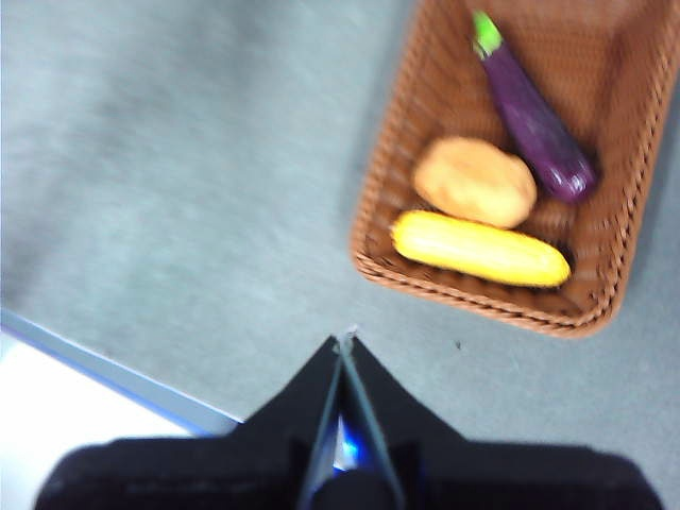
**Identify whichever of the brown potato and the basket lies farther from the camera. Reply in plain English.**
Between the basket and the brown potato, the one that lies farther from the camera is the basket.

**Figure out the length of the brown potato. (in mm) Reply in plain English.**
The length of the brown potato is about 90 millimetres.

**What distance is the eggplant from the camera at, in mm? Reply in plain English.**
From the viewpoint of this photo, the eggplant is 363 millimetres away.

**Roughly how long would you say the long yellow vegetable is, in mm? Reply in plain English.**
The longest side of the long yellow vegetable is approximately 134 millimetres.

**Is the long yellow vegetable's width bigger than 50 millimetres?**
No

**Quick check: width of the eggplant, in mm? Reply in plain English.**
The physical width of the eggplant comes out to 33 millimetres.

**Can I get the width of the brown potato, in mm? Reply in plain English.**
The width across the brown potato works out to 59 millimetres.

